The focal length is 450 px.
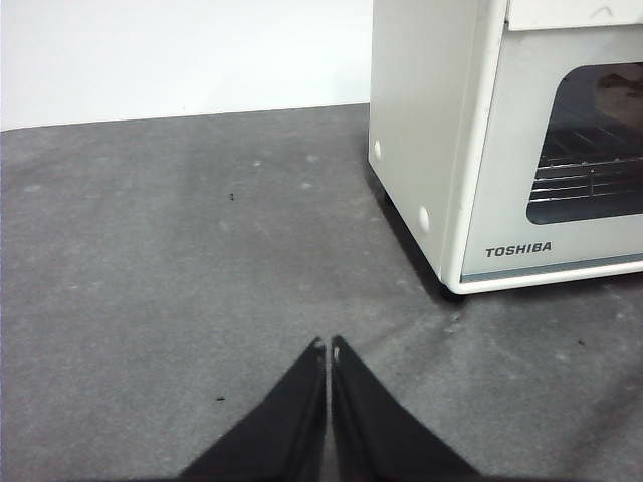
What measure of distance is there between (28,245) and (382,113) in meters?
0.319

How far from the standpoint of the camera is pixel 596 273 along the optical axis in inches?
11.45

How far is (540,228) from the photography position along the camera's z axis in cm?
26.5

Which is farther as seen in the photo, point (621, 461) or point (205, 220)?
point (205, 220)

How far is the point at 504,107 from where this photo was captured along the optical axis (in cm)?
21.9

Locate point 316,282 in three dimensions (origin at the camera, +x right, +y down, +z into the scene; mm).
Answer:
(-9, 30, 337)

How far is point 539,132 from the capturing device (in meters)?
0.229

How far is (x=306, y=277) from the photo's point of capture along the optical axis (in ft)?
1.127

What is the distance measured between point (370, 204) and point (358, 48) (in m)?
0.333

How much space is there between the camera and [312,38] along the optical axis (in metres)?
0.647

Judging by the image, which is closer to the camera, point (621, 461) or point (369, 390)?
point (369, 390)

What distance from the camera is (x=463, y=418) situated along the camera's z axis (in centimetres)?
23.9

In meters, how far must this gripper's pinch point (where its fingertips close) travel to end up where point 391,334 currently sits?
0.175

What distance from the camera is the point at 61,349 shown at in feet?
0.936

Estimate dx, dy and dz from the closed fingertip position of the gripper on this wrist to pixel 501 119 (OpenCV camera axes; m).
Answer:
(0.083, -0.089, 0.099)

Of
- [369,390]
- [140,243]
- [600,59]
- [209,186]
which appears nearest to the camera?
[369,390]

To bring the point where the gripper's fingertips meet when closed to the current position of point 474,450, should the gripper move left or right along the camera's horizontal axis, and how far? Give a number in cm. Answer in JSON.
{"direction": "right", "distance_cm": 7.0}

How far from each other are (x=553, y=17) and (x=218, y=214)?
0.315m

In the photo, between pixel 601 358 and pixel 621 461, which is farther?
pixel 601 358

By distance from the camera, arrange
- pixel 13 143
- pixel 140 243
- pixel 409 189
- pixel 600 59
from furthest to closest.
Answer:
pixel 13 143 > pixel 140 243 > pixel 409 189 > pixel 600 59

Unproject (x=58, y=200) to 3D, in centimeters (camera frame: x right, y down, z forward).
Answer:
(-27.1, -4.2, 46.1)

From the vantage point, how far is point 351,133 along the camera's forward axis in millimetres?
606

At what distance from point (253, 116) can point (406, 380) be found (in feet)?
1.674

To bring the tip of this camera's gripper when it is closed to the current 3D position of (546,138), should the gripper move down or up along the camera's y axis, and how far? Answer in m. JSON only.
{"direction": "up", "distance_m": 0.082}

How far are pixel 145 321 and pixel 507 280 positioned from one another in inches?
9.30

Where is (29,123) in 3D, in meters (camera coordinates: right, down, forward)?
(-0.428, -0.170, 0.654)

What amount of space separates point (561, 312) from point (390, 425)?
0.887 feet
